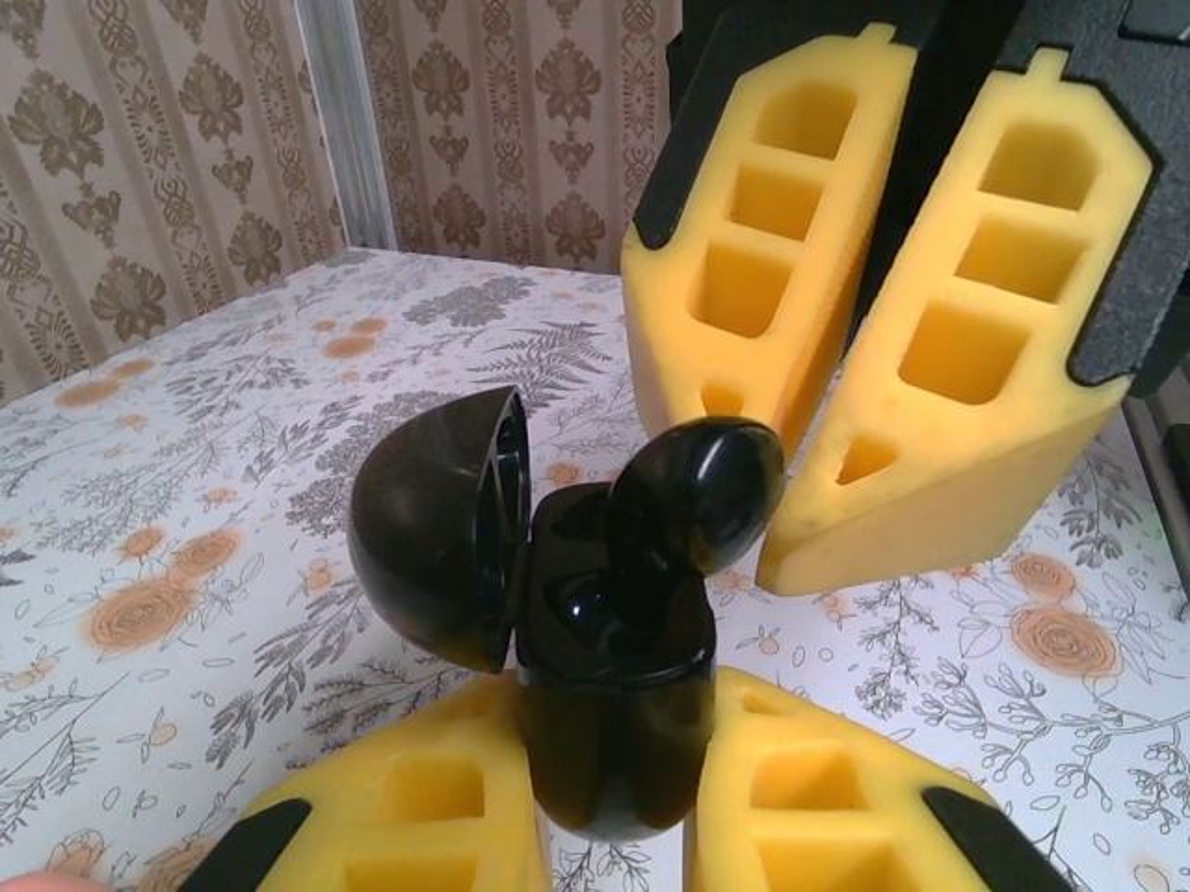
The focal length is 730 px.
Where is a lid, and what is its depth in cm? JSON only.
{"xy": [439, 493], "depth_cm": 7.4}
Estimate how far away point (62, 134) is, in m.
0.538
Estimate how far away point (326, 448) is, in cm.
44.0
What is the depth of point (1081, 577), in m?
0.326
